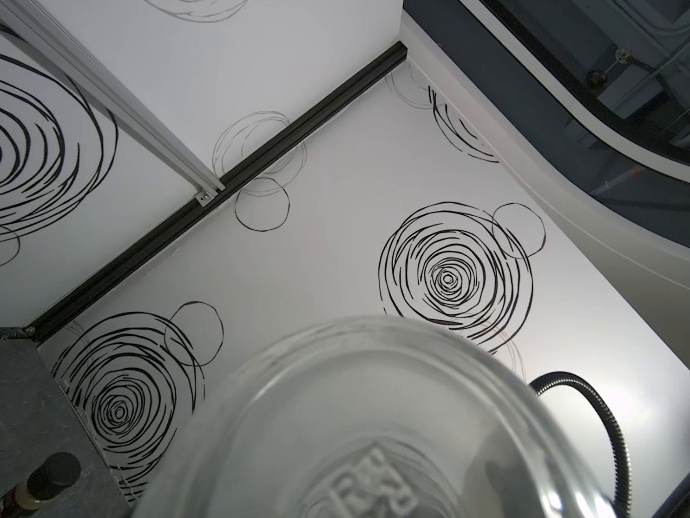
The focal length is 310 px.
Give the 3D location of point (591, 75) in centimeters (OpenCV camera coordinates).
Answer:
(142.5, -99.3, 167.3)

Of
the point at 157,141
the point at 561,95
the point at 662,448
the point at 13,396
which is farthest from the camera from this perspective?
the point at 561,95

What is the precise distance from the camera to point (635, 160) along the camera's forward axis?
4.645 feet

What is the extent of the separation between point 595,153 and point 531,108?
1.599 feet

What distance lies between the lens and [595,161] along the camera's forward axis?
1.858 meters

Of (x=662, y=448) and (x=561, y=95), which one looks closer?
(x=662, y=448)

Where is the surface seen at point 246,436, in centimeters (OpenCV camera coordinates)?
(-2.7, 4.5, 8.7)

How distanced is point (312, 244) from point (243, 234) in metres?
0.151

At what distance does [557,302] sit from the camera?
61.5 cm

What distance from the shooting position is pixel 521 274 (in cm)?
62.9

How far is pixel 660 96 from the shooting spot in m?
1.537

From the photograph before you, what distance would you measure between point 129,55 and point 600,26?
2.249 metres

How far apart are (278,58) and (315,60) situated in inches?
3.44

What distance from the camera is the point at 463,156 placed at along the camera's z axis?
26.99 inches

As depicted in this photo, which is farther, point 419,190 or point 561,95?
point 561,95

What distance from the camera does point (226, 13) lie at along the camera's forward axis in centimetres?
43.1

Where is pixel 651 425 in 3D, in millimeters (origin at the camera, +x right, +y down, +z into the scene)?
(603, 306, 563)

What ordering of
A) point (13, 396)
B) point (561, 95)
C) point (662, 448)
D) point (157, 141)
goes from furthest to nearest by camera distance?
point (561, 95) > point (662, 448) > point (13, 396) > point (157, 141)

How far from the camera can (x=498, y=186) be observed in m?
0.668

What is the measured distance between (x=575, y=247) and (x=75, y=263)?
97.9 centimetres

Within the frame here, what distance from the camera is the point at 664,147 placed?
4.401ft

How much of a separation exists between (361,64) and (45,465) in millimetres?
800

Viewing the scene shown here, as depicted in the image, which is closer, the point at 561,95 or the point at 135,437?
the point at 135,437
